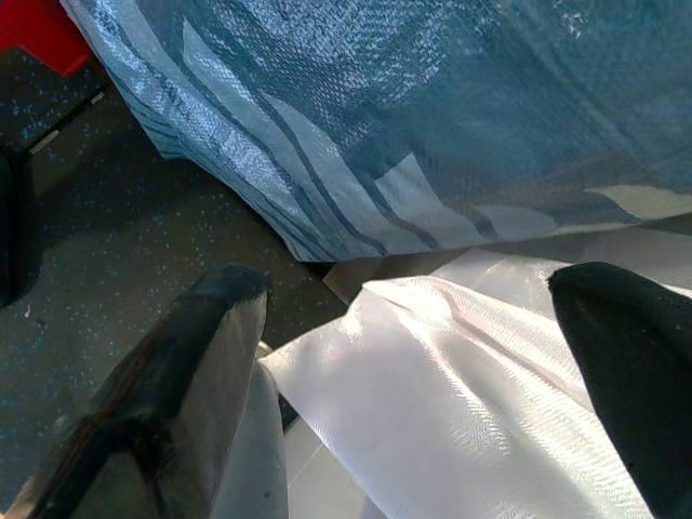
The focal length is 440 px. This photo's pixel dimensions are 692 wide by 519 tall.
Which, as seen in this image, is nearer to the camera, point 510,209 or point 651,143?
point 651,143

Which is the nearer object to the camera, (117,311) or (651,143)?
(651,143)

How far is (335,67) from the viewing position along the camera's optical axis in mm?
186

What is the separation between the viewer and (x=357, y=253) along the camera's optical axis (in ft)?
1.21

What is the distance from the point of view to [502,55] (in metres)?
0.14

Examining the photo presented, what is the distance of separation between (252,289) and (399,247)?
241 mm

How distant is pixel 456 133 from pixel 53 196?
1.605 ft

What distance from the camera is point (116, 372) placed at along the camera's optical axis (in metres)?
0.06

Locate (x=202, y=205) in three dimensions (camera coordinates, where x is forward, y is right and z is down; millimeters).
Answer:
(569, -188, -64)

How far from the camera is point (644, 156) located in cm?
15.2

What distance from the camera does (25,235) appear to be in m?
0.48

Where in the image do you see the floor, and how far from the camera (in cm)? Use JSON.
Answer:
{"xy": [131, 228], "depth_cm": 52.1}

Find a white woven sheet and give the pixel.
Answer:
(433, 411)

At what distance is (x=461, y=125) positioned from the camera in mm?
175

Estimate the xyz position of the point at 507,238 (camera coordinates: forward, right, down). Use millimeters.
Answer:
(264, 97, -10)

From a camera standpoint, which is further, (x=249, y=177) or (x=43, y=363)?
(x=43, y=363)

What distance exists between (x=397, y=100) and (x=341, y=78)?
0.091 ft

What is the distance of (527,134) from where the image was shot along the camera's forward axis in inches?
6.44

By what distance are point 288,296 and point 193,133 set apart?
1.140 ft

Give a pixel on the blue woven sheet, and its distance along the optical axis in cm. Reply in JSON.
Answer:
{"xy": [433, 120], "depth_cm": 18.0}
